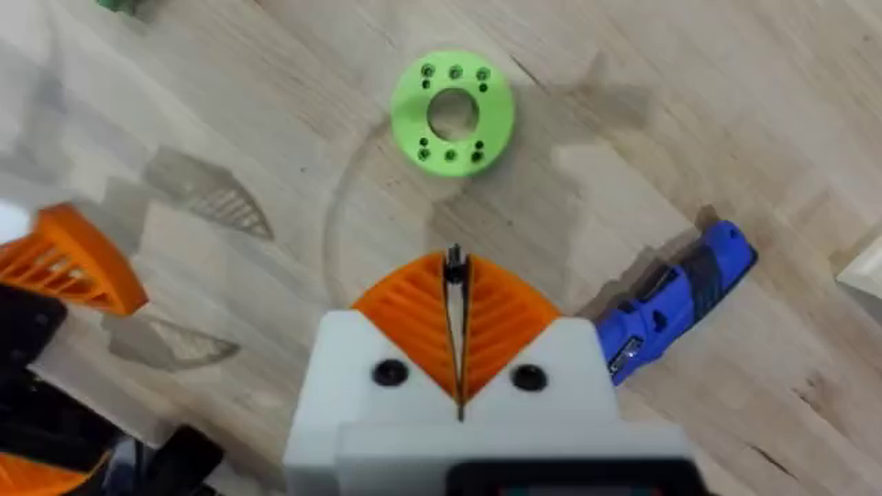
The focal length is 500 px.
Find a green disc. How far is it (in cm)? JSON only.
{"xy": [443, 70], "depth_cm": 34.8}
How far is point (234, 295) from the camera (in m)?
0.409
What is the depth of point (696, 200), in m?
0.395
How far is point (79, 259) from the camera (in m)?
0.222
